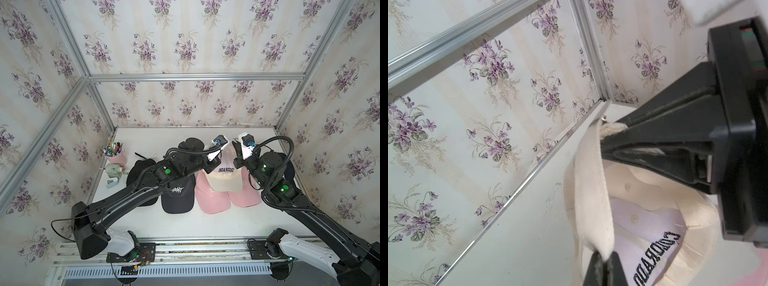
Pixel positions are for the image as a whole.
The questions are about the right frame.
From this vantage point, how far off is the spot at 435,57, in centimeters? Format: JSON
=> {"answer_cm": 44.5}
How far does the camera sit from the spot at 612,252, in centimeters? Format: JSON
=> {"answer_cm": 8.9}
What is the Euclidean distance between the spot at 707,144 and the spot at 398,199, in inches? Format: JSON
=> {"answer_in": 24.0}
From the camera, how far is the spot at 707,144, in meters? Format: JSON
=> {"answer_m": 0.091}
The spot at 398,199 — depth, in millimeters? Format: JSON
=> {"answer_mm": 500}
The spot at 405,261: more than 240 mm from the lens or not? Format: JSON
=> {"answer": true}
